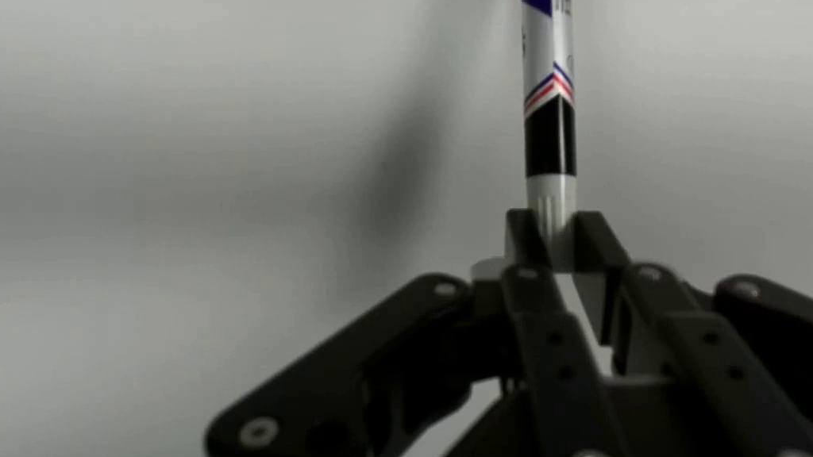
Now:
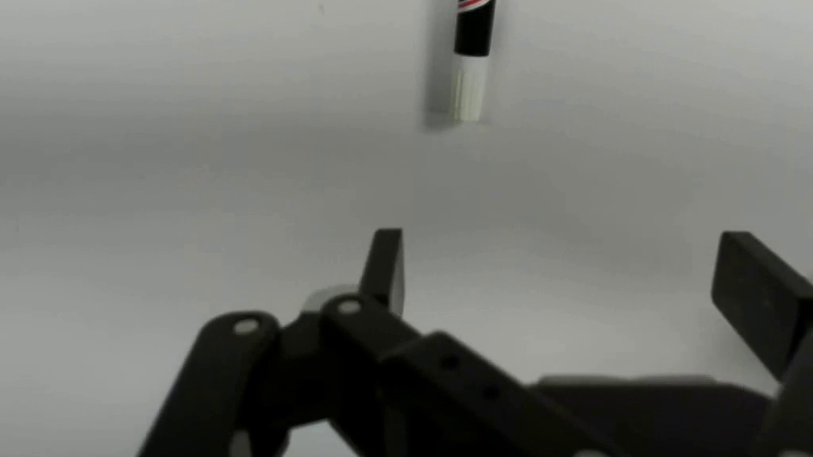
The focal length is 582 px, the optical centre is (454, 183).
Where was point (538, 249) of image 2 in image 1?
hidden
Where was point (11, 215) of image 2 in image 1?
[17, 435]
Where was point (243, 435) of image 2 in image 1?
on the gripper
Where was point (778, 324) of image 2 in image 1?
on the gripper
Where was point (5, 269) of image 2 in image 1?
out of view
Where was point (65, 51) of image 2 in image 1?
[88, 242]
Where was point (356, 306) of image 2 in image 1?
on the gripper
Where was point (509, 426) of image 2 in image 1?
on the gripper
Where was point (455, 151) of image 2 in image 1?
hidden
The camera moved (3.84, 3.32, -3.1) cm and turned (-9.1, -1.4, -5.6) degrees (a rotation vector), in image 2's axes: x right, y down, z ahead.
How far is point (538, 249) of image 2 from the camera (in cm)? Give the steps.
Same point in image 1: hidden, so can't triangulate
Depth by eye ≈ 29.4 cm
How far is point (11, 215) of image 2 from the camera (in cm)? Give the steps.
Same point in image 1: (17, 435)
Lens distortion: small
Without the rotation = (17, 435) rotated by (9.1, 1.4, 5.6) degrees = (42, 289)
Shift in y = 289 - 215 = 74 px
Pixels from centre = 289 - 183 = 106 px
Depth = (focal length · move down - pixels from centre · move ahead) / shift = (582 · 3.32 - 106 · (-3.1)) / 74 = (1932.24 - (-328.6)) / 74 = 2260.84 / 74 = 30.6 cm
